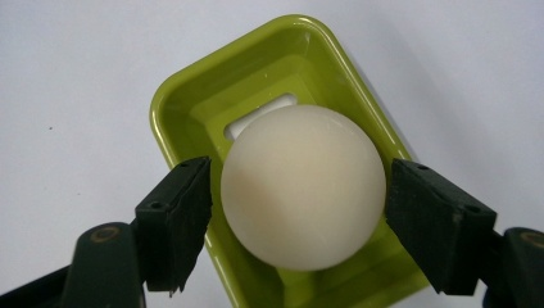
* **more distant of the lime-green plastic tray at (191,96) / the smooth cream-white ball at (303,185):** The lime-green plastic tray
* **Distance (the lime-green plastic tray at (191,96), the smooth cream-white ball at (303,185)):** 0.072 m
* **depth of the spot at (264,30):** 0.126 m
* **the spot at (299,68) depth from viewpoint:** 0.146 m
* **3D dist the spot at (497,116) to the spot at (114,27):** 0.230 m
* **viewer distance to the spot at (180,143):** 0.130 m
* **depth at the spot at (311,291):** 0.127 m
